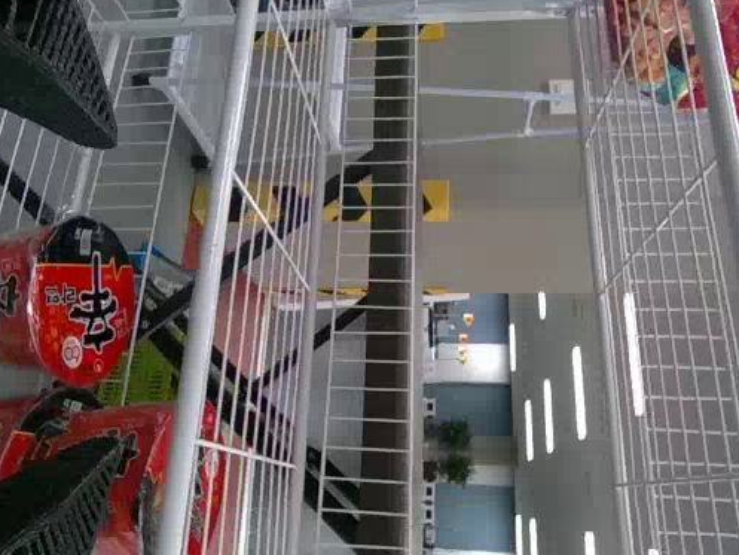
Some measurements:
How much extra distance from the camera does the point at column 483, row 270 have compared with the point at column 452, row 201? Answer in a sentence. It's 1.4 ft farther away.
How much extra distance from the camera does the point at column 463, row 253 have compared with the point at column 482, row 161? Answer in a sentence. It's 0.9 ft farther away.
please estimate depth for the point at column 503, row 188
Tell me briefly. Somewhere near 5.6 ft.
